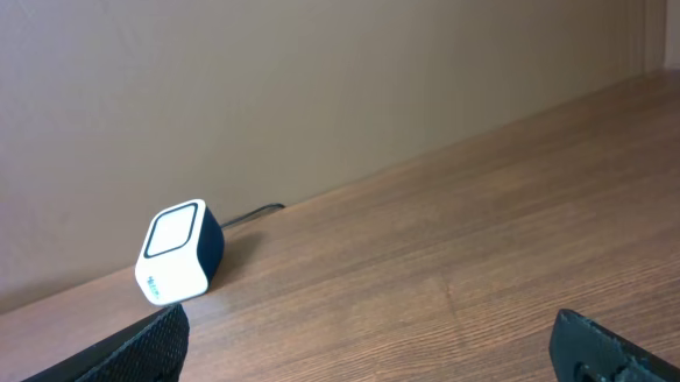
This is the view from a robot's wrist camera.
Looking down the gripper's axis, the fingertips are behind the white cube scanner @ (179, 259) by 315 mm.
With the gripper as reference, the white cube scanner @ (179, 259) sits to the left.
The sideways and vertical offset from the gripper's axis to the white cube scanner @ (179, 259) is 238 mm left and 204 mm down.
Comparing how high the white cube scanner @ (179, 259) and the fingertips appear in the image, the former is higher.
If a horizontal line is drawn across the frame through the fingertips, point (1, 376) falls below it.
